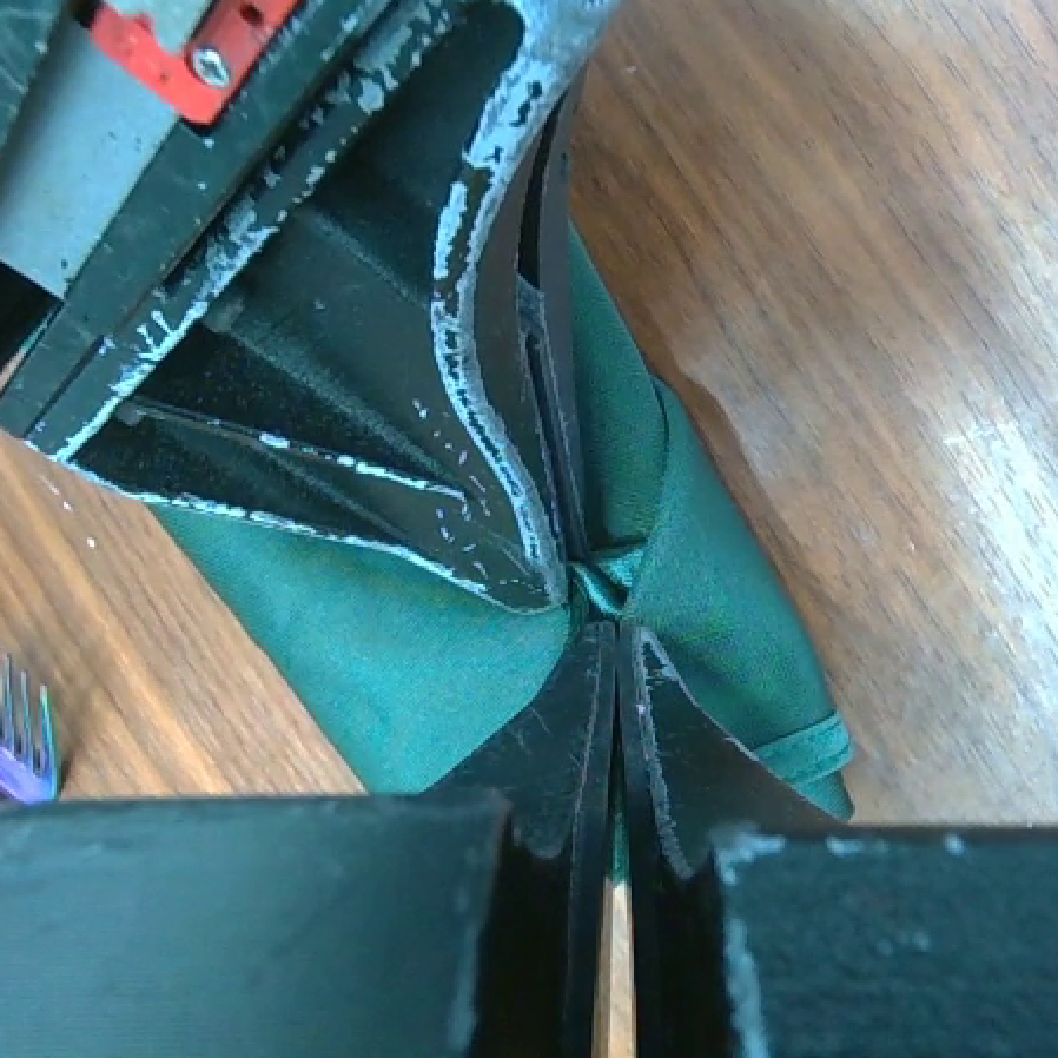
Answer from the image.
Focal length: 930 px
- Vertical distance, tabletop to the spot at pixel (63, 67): 11.5 cm
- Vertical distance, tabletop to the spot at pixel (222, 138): 11.2 cm
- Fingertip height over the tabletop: 2.7 cm
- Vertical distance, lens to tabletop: 16.6 cm
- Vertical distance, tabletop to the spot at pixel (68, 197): 10.8 cm
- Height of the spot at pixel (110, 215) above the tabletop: 10.7 cm
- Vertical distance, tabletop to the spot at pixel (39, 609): 0.0 cm
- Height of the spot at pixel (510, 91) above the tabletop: 10.5 cm
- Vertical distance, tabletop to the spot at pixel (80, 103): 11.3 cm
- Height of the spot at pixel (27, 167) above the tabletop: 11.0 cm
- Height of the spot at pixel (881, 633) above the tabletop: 0.0 cm
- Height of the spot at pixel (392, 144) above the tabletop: 9.0 cm
